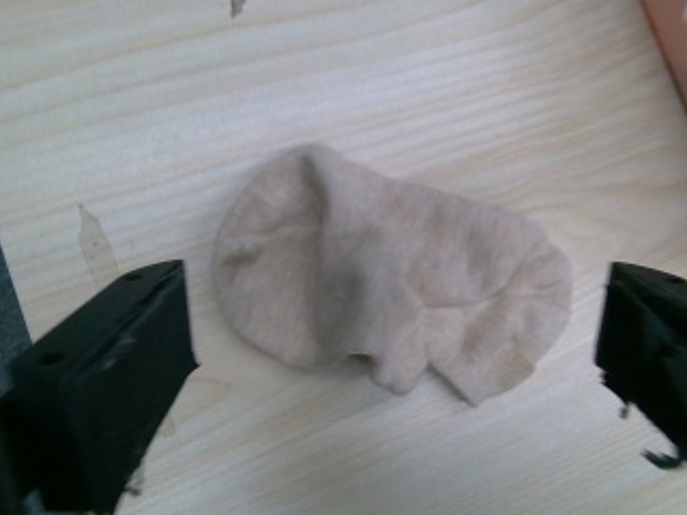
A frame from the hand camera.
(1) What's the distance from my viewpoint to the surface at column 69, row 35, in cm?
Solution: about 18.3 centimetres
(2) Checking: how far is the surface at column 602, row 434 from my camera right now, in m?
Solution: about 0.197 metres
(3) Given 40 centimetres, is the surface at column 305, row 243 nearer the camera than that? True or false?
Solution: true
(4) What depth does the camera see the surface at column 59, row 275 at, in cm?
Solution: about 17.4 centimetres
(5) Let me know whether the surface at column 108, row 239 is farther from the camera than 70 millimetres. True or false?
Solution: true
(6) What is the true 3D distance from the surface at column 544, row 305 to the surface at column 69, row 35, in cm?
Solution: about 22.3 centimetres
